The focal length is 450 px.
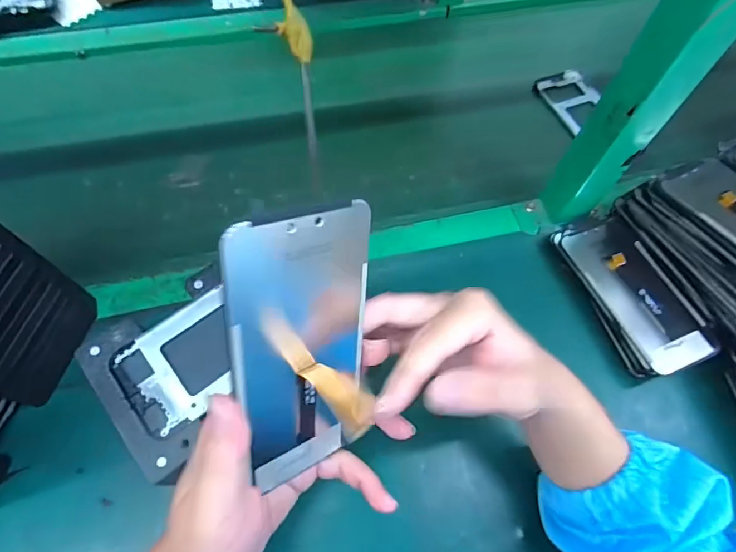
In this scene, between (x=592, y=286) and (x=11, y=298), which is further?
(x=592, y=286)

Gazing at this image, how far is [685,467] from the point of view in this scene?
0.29 metres

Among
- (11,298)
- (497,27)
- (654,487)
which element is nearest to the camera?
(654,487)

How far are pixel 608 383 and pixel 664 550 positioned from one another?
0.601 feet

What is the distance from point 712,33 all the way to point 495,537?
1.303ft

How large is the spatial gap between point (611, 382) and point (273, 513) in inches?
13.34

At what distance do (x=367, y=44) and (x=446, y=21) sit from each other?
132 mm

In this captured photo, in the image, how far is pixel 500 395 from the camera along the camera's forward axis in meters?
0.23

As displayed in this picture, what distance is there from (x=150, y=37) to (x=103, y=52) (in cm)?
6.4

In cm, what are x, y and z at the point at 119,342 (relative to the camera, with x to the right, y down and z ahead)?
(-17.4, 4.7, 31.3)

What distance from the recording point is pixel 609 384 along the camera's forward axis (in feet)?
1.41

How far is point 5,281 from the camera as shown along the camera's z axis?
313 mm

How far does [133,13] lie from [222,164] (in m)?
0.31

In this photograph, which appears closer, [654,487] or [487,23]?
[654,487]

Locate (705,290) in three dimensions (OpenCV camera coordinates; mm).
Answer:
(321, 13, 423)

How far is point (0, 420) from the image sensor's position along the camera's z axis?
365 millimetres

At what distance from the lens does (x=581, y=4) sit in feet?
2.07

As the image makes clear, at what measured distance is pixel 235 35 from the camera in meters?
0.62

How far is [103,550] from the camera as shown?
344 mm

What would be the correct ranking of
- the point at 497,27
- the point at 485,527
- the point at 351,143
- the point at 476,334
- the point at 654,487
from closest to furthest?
the point at 476,334, the point at 654,487, the point at 485,527, the point at 351,143, the point at 497,27

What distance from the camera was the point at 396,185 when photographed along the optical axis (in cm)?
53.4

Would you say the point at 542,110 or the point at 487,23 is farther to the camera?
the point at 487,23

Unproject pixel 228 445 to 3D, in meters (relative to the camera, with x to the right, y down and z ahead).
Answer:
(-0.061, 0.074, 0.194)
